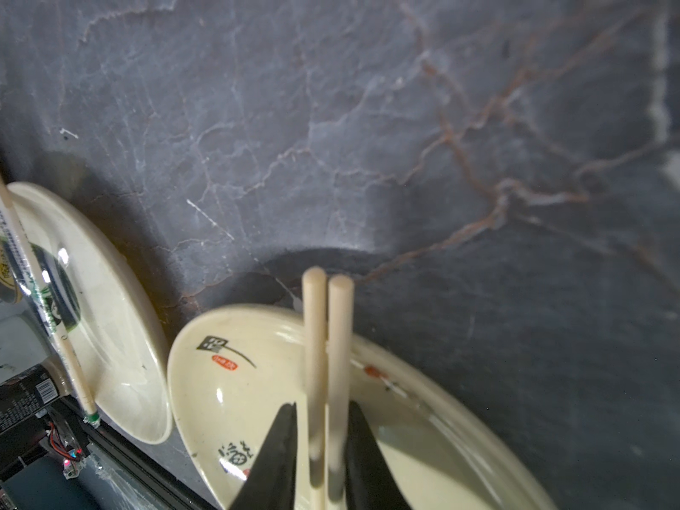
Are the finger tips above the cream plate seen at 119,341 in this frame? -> no
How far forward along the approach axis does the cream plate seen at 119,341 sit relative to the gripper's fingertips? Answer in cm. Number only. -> 7.3
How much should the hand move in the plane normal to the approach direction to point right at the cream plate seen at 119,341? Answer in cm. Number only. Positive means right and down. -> -12.6, 3.6
